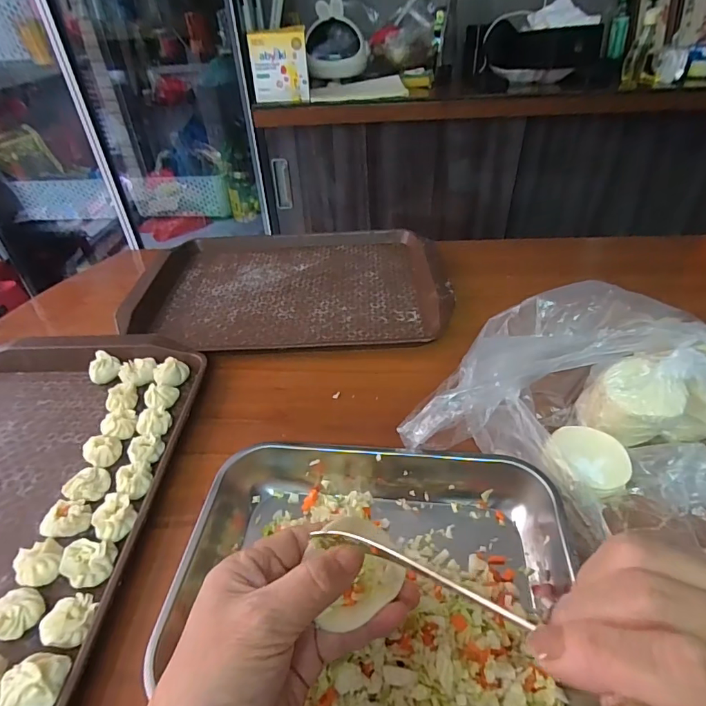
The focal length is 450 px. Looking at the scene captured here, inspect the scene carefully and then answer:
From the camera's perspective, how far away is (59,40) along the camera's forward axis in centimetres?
114.9

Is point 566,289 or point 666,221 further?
point 666,221

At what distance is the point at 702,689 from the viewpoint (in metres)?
0.120

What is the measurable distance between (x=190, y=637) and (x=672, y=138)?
5.519 ft

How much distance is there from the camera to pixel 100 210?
1.985 meters

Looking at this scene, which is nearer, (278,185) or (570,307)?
(570,307)

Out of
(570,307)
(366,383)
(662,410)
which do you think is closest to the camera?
(662,410)

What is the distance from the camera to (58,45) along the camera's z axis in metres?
1.155

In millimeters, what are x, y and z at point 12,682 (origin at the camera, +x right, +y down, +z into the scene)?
(-196, 189, 257)

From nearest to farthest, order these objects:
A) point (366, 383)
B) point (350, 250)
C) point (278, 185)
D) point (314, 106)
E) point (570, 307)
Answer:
point (570, 307)
point (366, 383)
point (350, 250)
point (314, 106)
point (278, 185)

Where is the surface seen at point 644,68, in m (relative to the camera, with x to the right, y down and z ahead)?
(0.822, -0.802, 1.262)

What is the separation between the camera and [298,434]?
1.404ft

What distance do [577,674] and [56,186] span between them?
6.672ft

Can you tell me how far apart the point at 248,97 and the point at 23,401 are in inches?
41.30

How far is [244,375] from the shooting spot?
0.489 meters

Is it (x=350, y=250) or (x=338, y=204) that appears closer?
(x=350, y=250)

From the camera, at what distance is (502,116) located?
1206 mm

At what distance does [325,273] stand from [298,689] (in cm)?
52.6

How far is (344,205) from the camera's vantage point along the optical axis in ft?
4.521

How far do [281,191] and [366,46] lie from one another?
0.494 meters

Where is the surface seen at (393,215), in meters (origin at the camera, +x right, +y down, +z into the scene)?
(0.125, -0.427, 1.387)

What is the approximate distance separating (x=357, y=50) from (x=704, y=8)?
1.068m

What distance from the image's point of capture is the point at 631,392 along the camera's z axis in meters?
0.363
